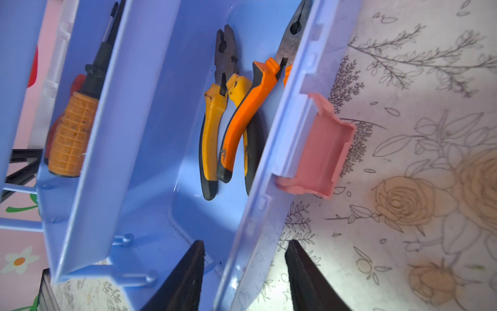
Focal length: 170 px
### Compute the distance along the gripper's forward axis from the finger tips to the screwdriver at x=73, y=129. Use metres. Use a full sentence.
Along where the gripper points, the separation between its tips and the screwdriver at x=73, y=129 is 0.076 metres.

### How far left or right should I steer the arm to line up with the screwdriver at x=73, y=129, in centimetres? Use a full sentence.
The horizontal offset in the image from the tool tip to the screwdriver at x=73, y=129 is 14.1 centimetres to the left.

